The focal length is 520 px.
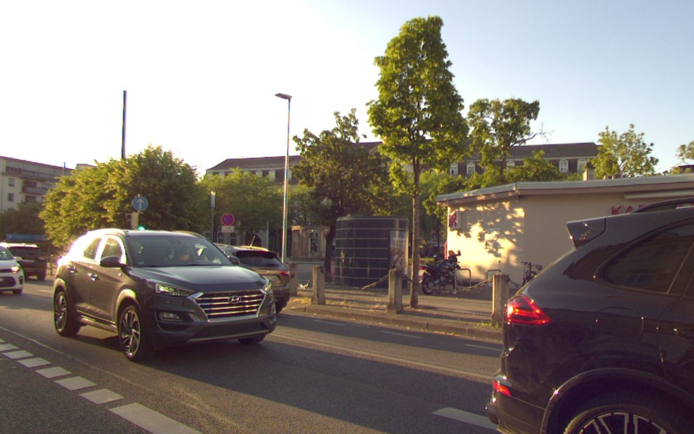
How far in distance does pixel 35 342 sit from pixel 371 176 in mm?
17984

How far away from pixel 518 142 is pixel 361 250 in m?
13.9

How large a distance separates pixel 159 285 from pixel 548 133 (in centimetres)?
2430

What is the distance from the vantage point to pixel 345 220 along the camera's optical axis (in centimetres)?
2055

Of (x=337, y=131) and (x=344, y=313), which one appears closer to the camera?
(x=344, y=313)

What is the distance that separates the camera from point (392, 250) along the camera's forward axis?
1946 centimetres

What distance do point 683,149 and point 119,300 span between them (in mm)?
41971

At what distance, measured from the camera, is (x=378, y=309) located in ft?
42.6

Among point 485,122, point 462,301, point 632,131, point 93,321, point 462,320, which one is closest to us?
point 93,321

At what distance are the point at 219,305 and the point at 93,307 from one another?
7.00 ft

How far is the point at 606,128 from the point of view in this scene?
34.1 meters

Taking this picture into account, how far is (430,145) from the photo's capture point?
41.5 ft

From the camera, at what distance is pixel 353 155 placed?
22.7 metres

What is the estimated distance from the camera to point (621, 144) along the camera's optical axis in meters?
33.5

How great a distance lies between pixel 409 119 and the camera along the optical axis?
1215 centimetres

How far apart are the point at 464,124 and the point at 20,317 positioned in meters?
10.8

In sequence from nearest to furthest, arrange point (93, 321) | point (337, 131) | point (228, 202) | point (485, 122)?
point (93, 321), point (337, 131), point (485, 122), point (228, 202)

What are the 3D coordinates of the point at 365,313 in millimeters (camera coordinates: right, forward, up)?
(459, 12326, -2228)

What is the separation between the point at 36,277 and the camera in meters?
25.2

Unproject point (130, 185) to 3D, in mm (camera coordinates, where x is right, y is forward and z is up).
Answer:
(-12064, 30529, 1669)

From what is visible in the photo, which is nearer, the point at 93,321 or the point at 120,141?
the point at 93,321

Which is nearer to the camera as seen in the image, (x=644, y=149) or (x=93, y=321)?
(x=93, y=321)

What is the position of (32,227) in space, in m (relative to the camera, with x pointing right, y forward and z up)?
(-40.61, 71.97, -1.44)
